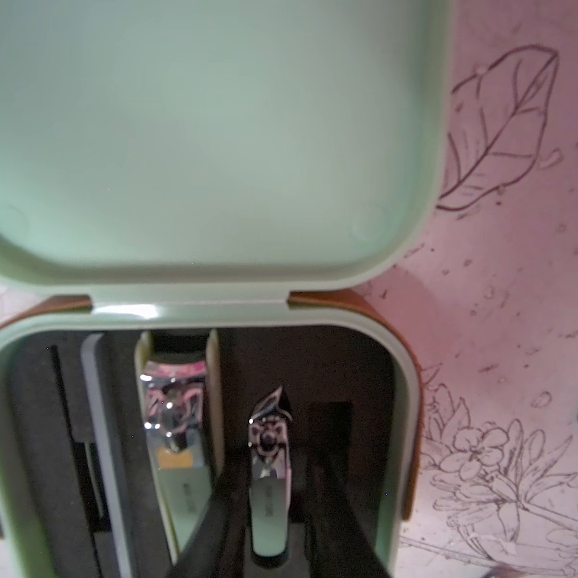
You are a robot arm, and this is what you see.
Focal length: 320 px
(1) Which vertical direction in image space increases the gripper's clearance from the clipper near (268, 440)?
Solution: Down.
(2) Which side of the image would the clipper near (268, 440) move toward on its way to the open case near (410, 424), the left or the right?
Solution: Right.
